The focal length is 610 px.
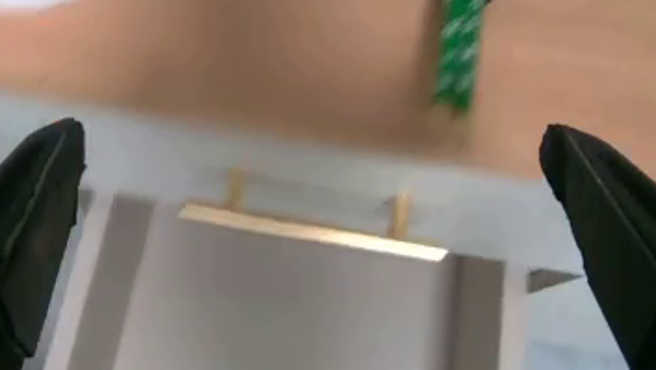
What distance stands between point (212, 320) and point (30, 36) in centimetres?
40.6

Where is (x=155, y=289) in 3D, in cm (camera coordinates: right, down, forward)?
(-17.0, 10.2, 58.5)

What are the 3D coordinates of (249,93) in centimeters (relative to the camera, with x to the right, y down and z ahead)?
(-3.0, -3.5, 22.9)

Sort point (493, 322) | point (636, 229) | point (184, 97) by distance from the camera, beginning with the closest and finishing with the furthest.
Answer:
point (636, 229) → point (184, 97) → point (493, 322)

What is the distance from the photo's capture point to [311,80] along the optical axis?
0.765ft

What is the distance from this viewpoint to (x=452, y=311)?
606mm

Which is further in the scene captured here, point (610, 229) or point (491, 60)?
point (491, 60)

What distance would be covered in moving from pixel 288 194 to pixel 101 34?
0.514 ft

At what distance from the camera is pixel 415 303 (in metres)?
0.61

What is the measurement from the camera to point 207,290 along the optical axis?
0.59 metres

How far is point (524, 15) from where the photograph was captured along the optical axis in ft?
0.83

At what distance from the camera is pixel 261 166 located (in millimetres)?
325

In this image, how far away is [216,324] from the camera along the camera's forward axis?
23.05 inches

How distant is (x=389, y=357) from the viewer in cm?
59.0

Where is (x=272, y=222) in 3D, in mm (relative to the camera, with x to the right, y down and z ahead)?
(-33, 21, 353)

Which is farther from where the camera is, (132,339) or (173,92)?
(132,339)

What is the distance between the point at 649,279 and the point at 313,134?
0.15 m

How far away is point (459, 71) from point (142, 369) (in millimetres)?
462

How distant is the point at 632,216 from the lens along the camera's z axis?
3.94 inches

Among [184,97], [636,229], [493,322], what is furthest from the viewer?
[493,322]

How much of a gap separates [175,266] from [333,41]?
1.350 feet

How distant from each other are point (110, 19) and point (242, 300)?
0.40m

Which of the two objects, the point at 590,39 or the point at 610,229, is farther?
the point at 590,39
